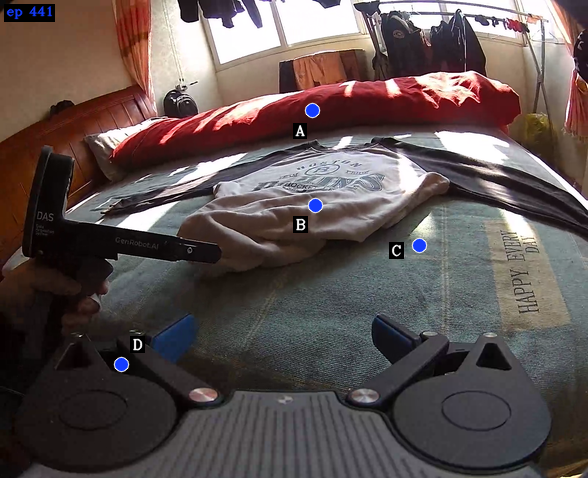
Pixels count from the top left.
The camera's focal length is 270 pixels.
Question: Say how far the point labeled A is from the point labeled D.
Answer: 0.888 m.

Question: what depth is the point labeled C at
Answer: 0.262 m.

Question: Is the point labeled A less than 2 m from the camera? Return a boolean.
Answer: True

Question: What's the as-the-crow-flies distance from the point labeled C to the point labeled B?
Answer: 0.122 m.

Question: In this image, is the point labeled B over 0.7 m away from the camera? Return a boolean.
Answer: False

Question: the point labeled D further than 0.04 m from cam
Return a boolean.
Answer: True

